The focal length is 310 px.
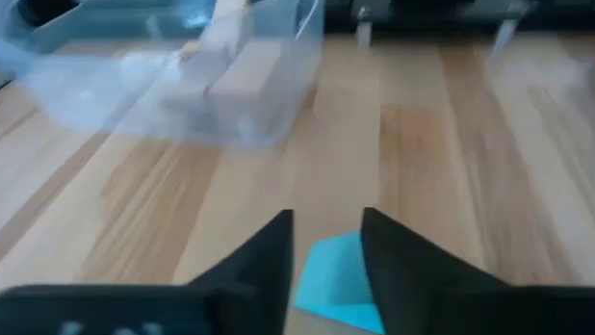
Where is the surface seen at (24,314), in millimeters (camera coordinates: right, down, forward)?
(-31, 17, 36)

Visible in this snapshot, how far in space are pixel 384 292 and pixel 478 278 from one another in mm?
29

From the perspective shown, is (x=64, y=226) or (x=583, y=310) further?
(x=64, y=226)

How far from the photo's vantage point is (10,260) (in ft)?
0.525

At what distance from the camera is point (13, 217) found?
178 mm

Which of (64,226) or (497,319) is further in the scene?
(64,226)

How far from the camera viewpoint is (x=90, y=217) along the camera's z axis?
173 mm

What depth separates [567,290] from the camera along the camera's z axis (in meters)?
0.035

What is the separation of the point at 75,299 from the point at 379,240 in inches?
2.80

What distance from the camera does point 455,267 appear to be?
6.6cm

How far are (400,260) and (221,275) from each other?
4.1 centimetres

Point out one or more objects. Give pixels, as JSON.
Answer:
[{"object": "light turquoise block", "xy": [336, 282]}]

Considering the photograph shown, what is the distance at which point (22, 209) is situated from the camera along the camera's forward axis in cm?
18.1

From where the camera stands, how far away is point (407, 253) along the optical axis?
7.2cm

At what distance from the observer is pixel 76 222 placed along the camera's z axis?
17.1 centimetres

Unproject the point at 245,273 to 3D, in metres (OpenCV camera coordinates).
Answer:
(-0.010, 0.021, 0.062)

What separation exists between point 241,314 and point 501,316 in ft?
0.121
